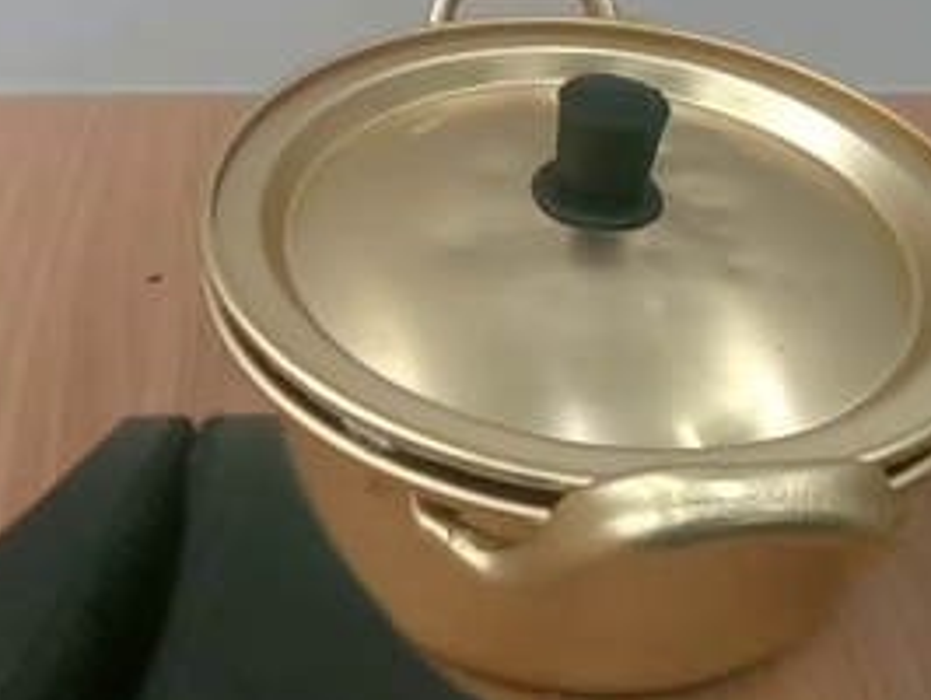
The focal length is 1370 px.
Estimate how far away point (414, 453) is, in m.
0.235
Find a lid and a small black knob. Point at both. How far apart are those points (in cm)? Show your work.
Lid: at (551, 250), depth ≈ 27.9 cm
Small black knob: at (596, 187), depth ≈ 28.6 cm
Difference across the image ≈ 1.7 cm
Depth difference = 28.6 - 27.9 = 0.7 cm
Total distance = √(difference across the image² + depth difference²) = √(1.7² + 0.7²) = 1.8 cm
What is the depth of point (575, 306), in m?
0.265
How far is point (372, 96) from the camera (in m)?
0.337
